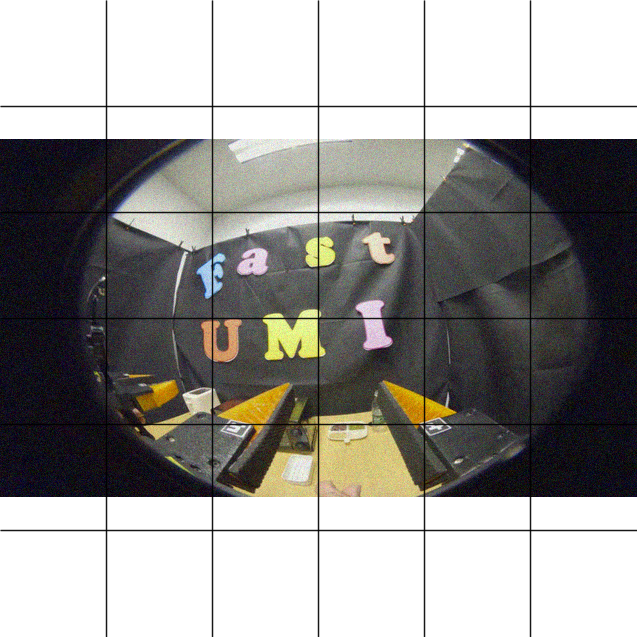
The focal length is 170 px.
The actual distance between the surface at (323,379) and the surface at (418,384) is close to 575 mm.
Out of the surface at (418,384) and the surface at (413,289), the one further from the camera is the surface at (413,289).
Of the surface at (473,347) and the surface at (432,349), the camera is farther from the surface at (432,349).
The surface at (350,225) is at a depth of 1102 mm.
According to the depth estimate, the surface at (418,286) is 951 mm from the camera.
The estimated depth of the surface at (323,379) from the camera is 895 mm.
